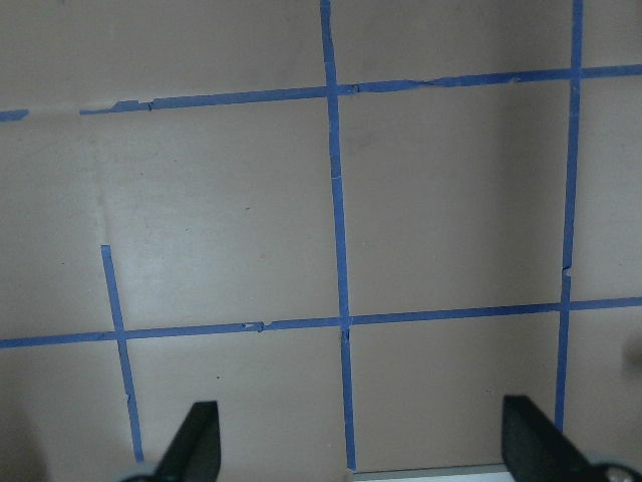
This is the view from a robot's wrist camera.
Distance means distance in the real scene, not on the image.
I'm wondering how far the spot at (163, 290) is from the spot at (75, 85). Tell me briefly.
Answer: About 22.2 cm apart.
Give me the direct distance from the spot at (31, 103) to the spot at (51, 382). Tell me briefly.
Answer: Estimated: 30.3 cm.
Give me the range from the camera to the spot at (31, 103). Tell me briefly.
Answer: Somewhere near 46.0 cm.
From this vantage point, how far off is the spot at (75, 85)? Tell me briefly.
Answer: Estimated at 45.7 cm.
